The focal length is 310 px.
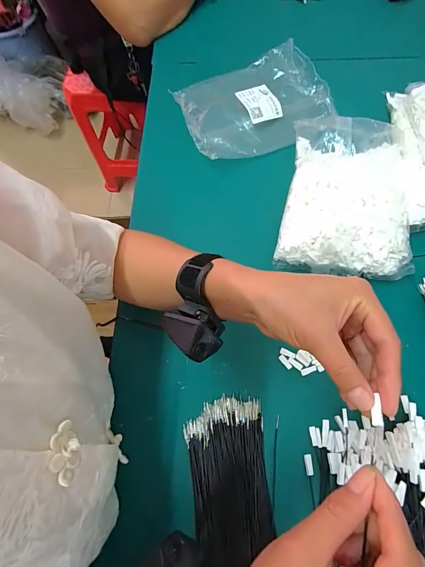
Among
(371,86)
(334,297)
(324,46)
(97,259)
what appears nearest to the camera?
(334,297)

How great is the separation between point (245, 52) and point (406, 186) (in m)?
0.609

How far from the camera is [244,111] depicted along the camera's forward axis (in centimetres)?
50.5

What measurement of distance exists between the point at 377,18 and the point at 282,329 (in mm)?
875

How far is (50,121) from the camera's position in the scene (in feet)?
5.051

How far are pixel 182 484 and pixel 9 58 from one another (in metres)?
1.890

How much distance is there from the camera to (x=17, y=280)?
0.251 m

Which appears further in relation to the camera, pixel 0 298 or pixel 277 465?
pixel 277 465

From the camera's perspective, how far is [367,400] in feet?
0.621

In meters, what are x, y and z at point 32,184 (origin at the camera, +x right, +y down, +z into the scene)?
(-0.137, -0.081, 0.265)

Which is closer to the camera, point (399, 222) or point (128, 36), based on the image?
point (399, 222)

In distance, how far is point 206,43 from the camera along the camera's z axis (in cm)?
73.3

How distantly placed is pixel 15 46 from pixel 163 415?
5.928 ft

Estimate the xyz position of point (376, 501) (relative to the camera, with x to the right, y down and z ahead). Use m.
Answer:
(0.094, 0.120, 0.167)

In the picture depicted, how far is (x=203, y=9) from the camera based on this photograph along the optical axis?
0.682m

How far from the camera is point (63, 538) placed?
250 mm

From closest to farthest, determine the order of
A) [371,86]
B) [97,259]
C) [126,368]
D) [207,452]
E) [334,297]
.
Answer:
[334,297]
[97,259]
[207,452]
[126,368]
[371,86]

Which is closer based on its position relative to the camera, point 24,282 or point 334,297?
point 334,297

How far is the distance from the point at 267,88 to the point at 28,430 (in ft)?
1.862

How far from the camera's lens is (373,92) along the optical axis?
614 millimetres

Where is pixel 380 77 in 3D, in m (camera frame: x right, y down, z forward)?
(0.370, -0.448, 0.586)

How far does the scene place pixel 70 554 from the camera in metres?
0.254

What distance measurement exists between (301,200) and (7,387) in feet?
1.170
